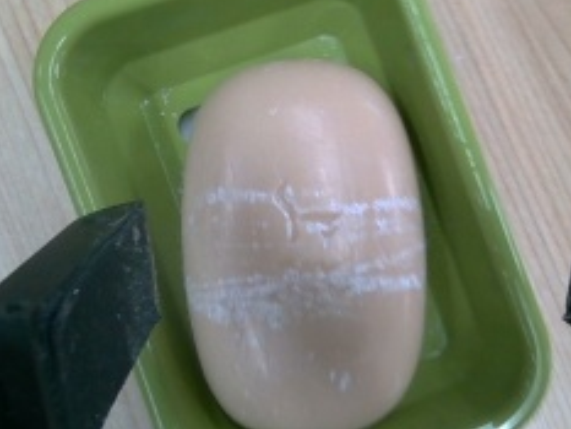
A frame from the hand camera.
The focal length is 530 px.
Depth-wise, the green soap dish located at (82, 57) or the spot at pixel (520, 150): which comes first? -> Of the green soap dish located at (82, 57) and the spot at pixel (520, 150), the camera is closer to the green soap dish located at (82, 57).
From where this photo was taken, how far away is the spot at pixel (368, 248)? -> From the viewpoint of this photo, the spot at pixel (368, 248) is 11.3 centimeters away.
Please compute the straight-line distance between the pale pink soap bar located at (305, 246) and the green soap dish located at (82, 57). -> The direct distance between the pale pink soap bar located at (305, 246) and the green soap dish located at (82, 57) works out to 7.0 centimeters.
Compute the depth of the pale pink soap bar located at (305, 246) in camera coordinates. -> The pale pink soap bar located at (305, 246) sits 11.2 centimeters from the camera.
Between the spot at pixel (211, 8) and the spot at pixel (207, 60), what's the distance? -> The direct distance between the spot at pixel (211, 8) and the spot at pixel (207, 60) works out to 1.7 centimeters.
